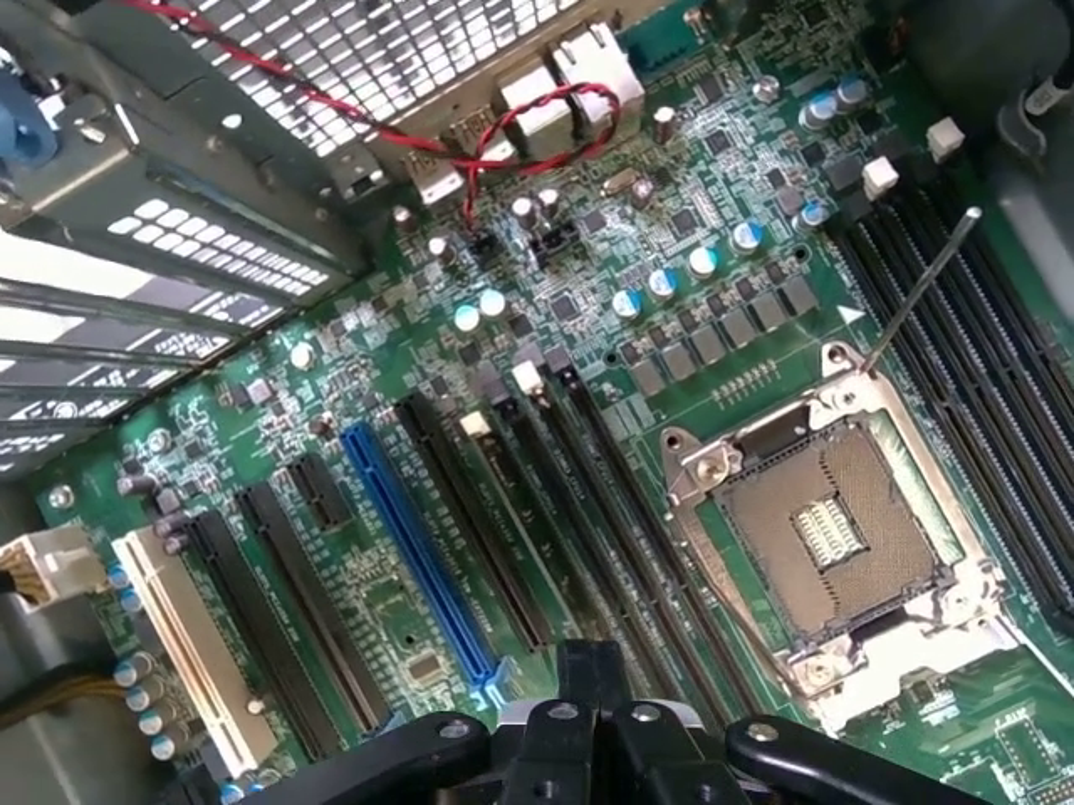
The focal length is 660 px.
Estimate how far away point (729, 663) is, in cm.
20.5
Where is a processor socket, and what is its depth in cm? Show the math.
Location: (833, 537)
Endpoints: (761, 414), (911, 676)
Span in the image = √((911 - 761)² + (676 - 414)²) = 302 px
Physical span ≈ 8.8 cm
Distance from the camera = focal length · physical span / span in the image = 660 · 8.8 / 302 = 19.2 cm
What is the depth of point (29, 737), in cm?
19.6
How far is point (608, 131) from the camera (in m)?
0.20
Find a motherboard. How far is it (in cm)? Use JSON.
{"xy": [552, 302], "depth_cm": 21.2}
